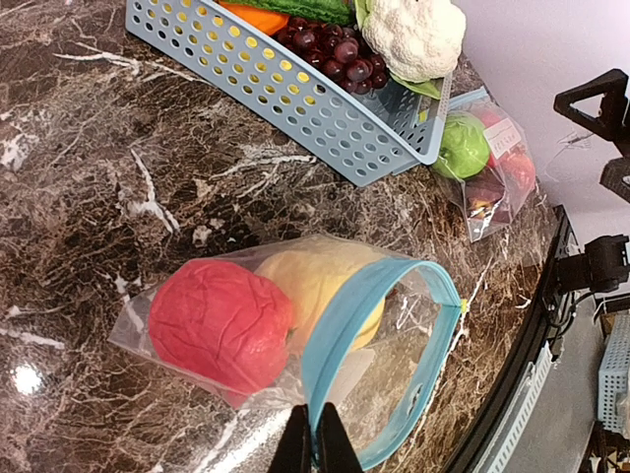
* **larger camera distance pixel <496, 246> or pixel <59, 433>:** Pixel <496, 246>
* **depth reading for pixel <230, 71>:** 23.9 centimeters
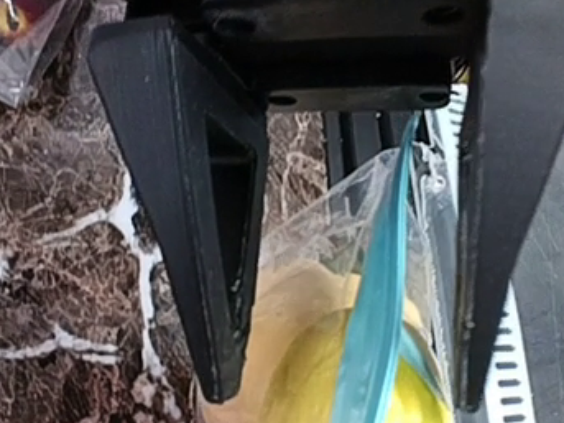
* **larger camera distance pixel <556, 280> or pixel <362, 392>:** Pixel <556, 280>
* **depth reading for pixel <265, 92>:** 14.4 centimeters
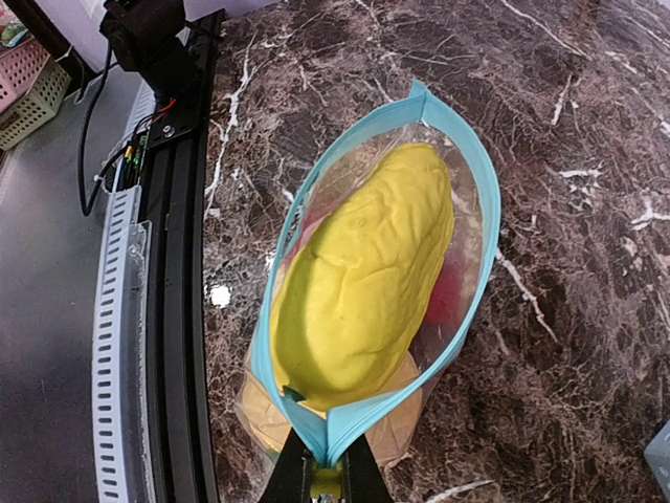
* **larger camera distance pixel <509, 220> or pixel <513, 384>:** Pixel <509, 220>
* **depth reading for pixel <554, 425>:** 17.3 centimeters
